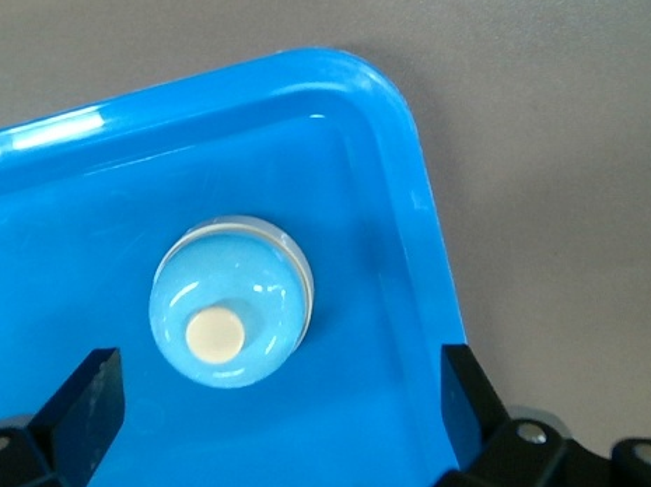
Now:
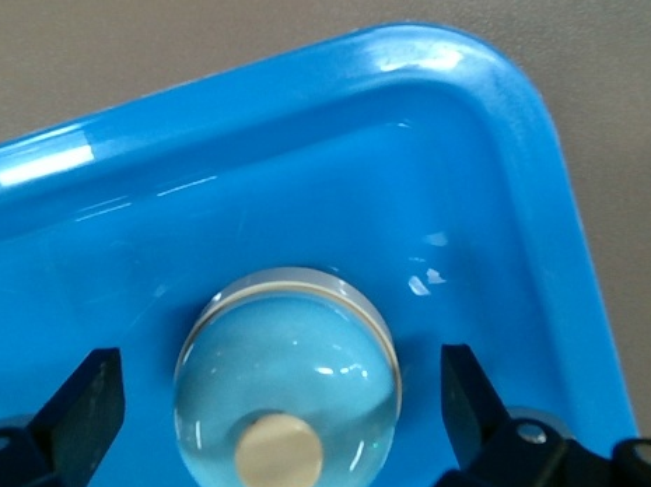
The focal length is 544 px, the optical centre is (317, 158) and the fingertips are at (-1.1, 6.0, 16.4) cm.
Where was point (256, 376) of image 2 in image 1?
[207, 285]
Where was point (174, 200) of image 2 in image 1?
[158, 163]
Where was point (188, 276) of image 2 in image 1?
[167, 217]
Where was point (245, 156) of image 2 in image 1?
[213, 133]
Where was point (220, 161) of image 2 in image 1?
[194, 136]
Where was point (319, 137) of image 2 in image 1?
[268, 122]
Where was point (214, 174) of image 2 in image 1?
[190, 145]
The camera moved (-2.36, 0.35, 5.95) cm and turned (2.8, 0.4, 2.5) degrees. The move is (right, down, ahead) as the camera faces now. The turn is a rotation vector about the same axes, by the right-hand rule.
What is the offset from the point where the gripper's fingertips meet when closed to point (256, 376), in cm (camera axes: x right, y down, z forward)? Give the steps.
In image 1: (207, 285)
Lens distortion: small
With the camera's turn undone = (207, 285) rotated by (-2.8, -0.4, -2.5) degrees = (208, 318)
Disparity in y = 318 − 376 = -58 px
Pixels from centre = 318 − 158 = 160 px
Depth = (focal length × move down − pixels from centre × move ahead) ÷ disparity = (544 × 0.35 − 160 × 5.95) ÷ (-58) = (190.4 − 952) ÷ (-58) = -761.6 ÷ (-58) = 13.1 cm
Right of the camera = (x − centre x) × depth ÷ focal length = (256 − 317) × 13.1 ÷ 544 = -1.5 cm
Down from the camera = (y − centre y) × depth ÷ focal length = (376 − 158) × 13.1 ÷ 544 = 5.2 cm
Offset = (right, down, depth) − fingertips = (-1.5, 5.2, 13.1) − (-1.1, 6.0, 16.4) = (-0.4, -0.8, -3.3) cm
Would the fingertips close on that exact spot? maybe
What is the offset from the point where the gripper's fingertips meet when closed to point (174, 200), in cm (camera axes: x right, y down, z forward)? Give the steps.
In image 1: (158, 163)
Lens distortion: small
With the camera's turn undone = (158, 163) rotated by (-2.8, -0.4, -2.5) degrees = (155, 197)
Disparity in x = 155 − 174 = -19 px
Pixels from centre = 155 − 317 = -162 px
Depth = (focal length × move right − pixels from centre × move ahead) ÷ disparity = (544 × (-2.36) − (-162) × 5.95) ÷ (-19) = (-1283.84 − (-963.9)) ÷ (-19) = -319.94 ÷ (-19) = 16.8 cm
Right of the camera = (x − centre x) × depth ÷ focal length = (174 − 317) × 16.8 ÷ 544 = -4.4 cm
Down from the camera = (y − centre y) × depth ÷ focal length = (200 − 158) × 16.8 ÷ 544 = 1.3 cm
Offset = (right, down, depth) − fingertips = (-4.4, 1.3, 16.8) − (-1.1, 6.0, 16.4) = (-3.3, -4.7, 0.4) cm
Would the fingertips close on that exact spot? no
